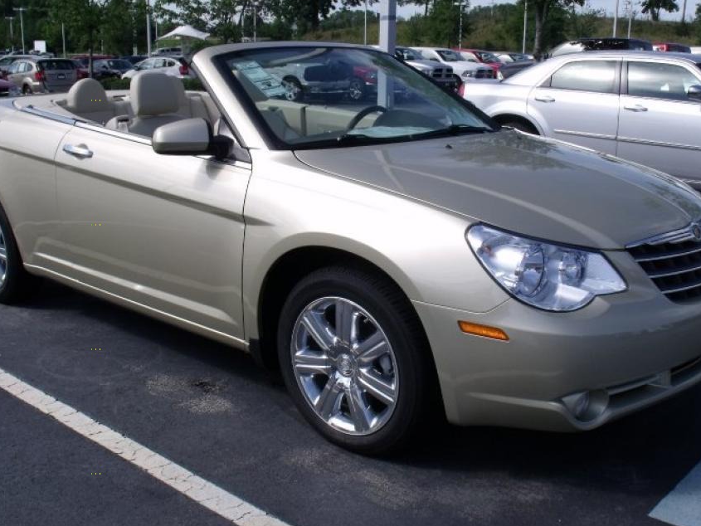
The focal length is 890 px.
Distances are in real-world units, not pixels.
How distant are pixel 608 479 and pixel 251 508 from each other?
1.33m

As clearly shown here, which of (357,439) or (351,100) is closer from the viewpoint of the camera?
(357,439)

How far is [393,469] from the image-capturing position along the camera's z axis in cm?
340

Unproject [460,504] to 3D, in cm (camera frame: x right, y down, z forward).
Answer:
(39, 85, 315)

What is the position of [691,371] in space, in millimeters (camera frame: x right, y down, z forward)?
(1279, 406, 3334)

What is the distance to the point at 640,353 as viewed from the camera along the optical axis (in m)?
3.02

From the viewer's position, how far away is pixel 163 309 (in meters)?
4.14

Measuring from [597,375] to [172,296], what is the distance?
1989mm

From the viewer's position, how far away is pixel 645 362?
3050mm

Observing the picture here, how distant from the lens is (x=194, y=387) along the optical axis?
4226 mm

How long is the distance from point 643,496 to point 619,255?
2.88 ft

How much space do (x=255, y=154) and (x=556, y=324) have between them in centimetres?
151

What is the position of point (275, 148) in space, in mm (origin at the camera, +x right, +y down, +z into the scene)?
(-316, -486, 3750)

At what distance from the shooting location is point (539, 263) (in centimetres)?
302

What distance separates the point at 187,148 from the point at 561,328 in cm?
174

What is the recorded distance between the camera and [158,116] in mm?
4658

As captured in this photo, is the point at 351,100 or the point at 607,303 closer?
the point at 607,303

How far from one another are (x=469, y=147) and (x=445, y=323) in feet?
4.23

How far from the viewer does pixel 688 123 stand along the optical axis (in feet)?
28.7

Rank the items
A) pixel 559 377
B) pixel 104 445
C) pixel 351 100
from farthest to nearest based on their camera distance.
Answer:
1. pixel 351 100
2. pixel 104 445
3. pixel 559 377

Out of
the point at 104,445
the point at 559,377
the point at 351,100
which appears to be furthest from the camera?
the point at 351,100

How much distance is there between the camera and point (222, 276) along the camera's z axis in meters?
3.81

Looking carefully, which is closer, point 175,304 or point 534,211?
point 534,211
